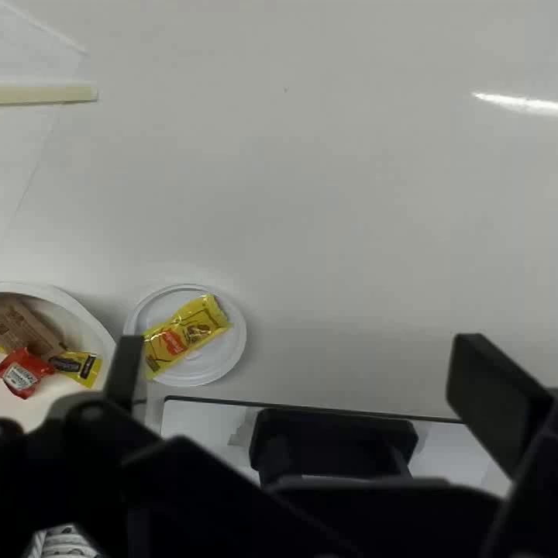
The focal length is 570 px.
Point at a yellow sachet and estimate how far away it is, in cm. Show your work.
Location: (198, 322)
Edges: (169, 319), (190, 350)
Size in pixels = sqrt((190 - 169)^2 + (350 - 319)^2) = 37 px
Real size: about 3.0 cm
Depth = focal length * real size / size in pixels = 570 * 3.0 / 37 = 46.2 cm
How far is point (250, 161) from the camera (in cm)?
39.6
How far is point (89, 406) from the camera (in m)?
0.12
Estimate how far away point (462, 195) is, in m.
0.41
